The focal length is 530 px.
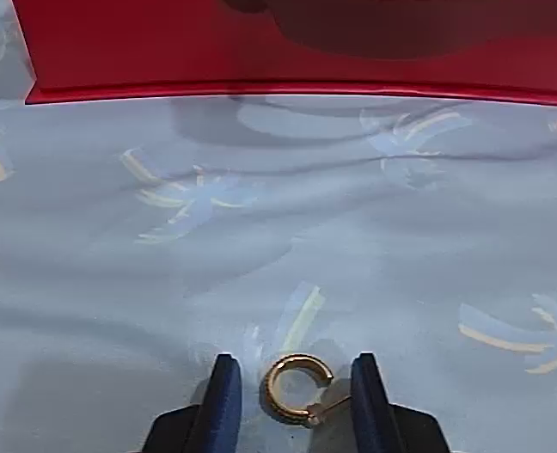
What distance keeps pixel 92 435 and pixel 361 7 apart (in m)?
0.14

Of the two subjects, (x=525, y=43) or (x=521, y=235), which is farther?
(x=525, y=43)

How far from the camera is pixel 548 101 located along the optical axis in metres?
0.21

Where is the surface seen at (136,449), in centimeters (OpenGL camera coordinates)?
(-3.5, -5.4, -11.7)

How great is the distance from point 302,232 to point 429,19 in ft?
0.26

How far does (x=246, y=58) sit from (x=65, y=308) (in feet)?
0.38

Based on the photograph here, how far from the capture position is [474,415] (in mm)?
123

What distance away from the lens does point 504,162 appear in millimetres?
185

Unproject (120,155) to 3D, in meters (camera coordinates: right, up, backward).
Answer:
(-0.057, 0.026, -0.185)

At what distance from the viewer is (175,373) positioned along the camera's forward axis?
13.0 cm

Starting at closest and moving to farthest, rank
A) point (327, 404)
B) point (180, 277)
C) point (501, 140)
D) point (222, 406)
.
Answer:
1. point (222, 406)
2. point (327, 404)
3. point (180, 277)
4. point (501, 140)

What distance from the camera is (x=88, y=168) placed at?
0.18 meters

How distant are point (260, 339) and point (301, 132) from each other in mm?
86

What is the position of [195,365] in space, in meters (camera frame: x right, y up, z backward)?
(-0.021, -0.036, -0.132)

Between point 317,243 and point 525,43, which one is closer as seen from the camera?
point 317,243

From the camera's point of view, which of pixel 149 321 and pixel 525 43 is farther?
pixel 525 43

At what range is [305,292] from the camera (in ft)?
0.48

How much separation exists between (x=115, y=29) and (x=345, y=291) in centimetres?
13.0

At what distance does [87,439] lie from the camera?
0.12m

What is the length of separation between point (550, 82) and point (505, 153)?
0.06 m

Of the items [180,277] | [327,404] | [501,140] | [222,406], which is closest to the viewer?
[222,406]

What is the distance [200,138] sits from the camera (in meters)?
0.19

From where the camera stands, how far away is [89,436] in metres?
0.12
